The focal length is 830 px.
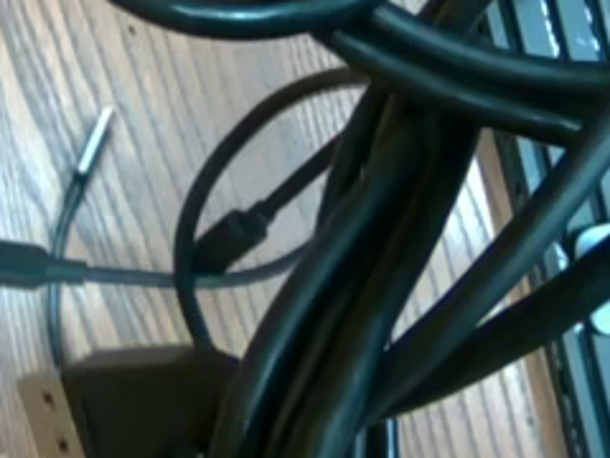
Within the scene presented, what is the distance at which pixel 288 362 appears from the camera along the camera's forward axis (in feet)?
0.28

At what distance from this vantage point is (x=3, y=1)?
33.2 centimetres

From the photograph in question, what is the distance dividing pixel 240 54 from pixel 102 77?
5.9 cm

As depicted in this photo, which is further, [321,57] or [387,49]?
[321,57]

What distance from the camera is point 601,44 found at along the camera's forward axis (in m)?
0.37

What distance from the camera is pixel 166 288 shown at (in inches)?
13.60

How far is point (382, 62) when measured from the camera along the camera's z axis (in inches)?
3.54

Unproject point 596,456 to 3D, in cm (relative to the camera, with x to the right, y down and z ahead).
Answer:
(12.3, 9.6, 36.4)

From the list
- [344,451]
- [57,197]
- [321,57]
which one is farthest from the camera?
[321,57]

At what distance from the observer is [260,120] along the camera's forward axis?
355mm

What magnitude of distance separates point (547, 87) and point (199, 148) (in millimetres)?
272

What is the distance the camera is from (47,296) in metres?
0.34

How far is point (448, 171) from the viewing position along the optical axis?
0.300 feet

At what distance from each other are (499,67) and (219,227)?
0.27m

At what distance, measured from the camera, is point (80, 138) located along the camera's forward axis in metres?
0.34

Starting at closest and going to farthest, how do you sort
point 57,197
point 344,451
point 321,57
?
point 344,451
point 57,197
point 321,57

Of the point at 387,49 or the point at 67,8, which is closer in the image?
the point at 387,49

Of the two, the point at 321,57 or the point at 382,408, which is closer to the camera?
the point at 382,408

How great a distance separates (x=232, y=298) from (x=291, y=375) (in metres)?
0.27

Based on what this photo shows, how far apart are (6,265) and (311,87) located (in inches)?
5.86

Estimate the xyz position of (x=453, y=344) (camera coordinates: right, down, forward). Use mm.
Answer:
(15, 12, 86)

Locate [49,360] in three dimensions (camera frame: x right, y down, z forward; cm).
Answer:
(-10.5, 5.3, 33.4)

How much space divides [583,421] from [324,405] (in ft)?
1.02
